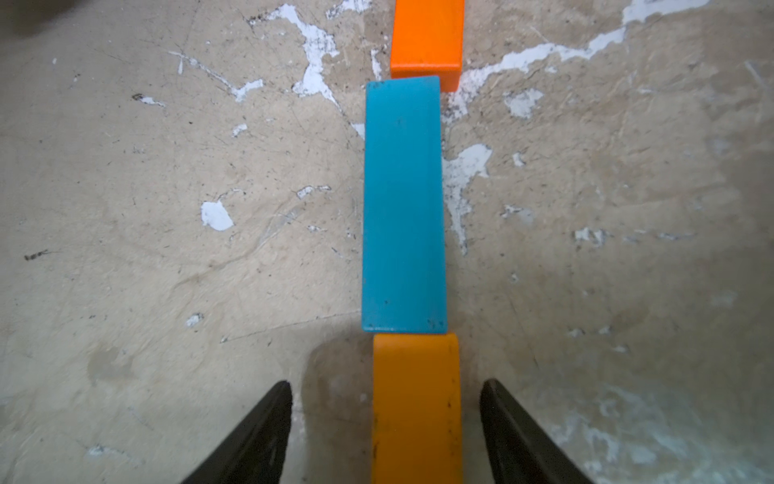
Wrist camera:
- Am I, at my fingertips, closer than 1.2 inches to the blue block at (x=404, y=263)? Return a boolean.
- false
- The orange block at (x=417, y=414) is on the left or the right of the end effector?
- right
